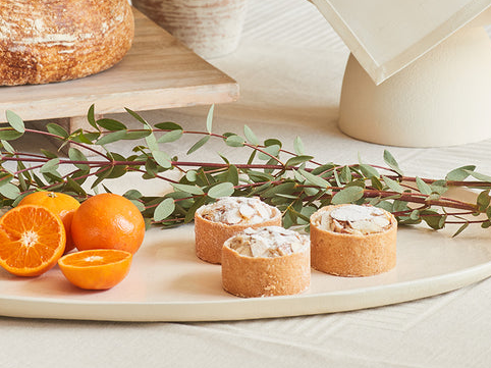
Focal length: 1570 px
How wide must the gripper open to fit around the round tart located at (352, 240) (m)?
My estimate is 0.07 m.
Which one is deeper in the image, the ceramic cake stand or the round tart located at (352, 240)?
Looks like the ceramic cake stand.
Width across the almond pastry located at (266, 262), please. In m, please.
I'd say 0.07 m.
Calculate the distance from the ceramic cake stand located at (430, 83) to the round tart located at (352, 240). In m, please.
Roughly 0.39 m in a straight line.
